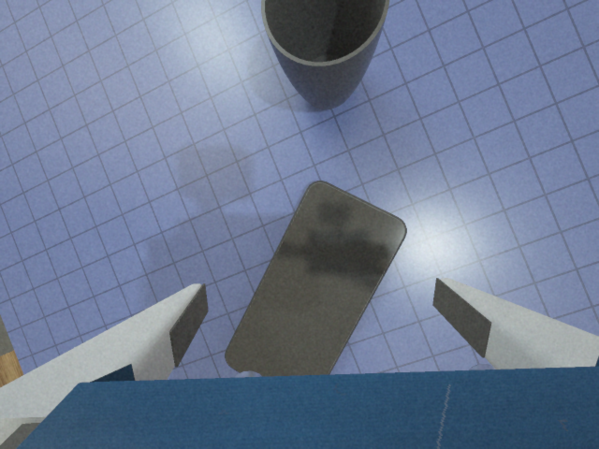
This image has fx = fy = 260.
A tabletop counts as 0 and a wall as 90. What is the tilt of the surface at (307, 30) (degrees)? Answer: 81
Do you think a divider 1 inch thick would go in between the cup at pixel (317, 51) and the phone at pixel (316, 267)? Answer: yes
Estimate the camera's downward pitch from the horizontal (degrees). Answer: 82
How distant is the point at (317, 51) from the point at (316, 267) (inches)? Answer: 6
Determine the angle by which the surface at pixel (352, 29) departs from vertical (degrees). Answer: 9
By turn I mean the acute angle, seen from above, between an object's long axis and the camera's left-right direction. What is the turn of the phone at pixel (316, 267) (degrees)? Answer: 63
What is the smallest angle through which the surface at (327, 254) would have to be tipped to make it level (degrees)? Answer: 0
